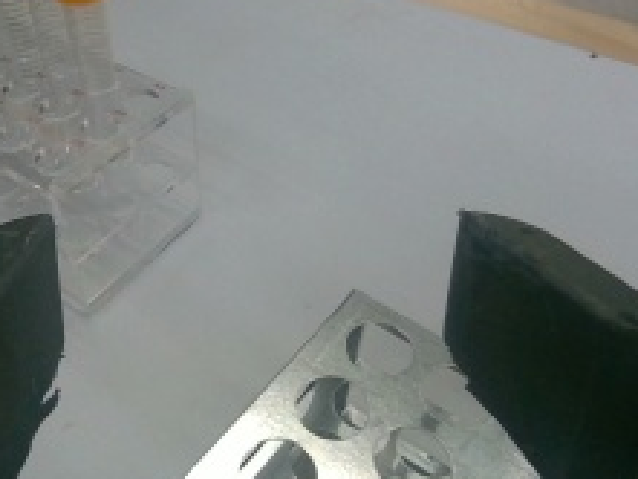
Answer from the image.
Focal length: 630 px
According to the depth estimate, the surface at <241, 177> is 33.3cm from the camera.
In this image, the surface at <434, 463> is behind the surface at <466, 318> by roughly 5.1cm.
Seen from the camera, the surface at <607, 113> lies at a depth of 40.0cm.
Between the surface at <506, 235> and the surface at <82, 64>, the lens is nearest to the surface at <506, 235>.
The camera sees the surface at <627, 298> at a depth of 8.3cm.
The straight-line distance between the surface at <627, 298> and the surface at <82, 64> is 23.0cm.
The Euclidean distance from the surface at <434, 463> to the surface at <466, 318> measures 6.6cm.
